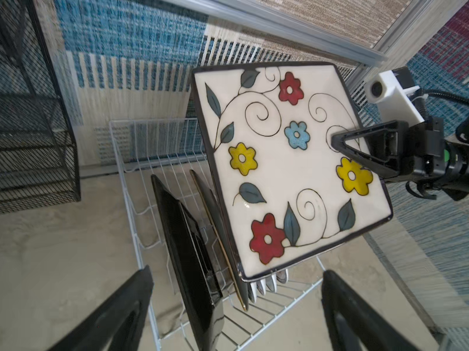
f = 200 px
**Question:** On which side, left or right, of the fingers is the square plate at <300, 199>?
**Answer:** Right.

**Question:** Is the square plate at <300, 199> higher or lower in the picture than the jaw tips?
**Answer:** Higher.

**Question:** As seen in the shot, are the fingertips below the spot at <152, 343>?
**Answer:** No.

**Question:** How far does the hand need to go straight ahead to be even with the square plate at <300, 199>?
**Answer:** 0.119 m.

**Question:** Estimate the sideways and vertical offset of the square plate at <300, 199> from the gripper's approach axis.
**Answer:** Right: 0.074 m; down: 0.037 m.

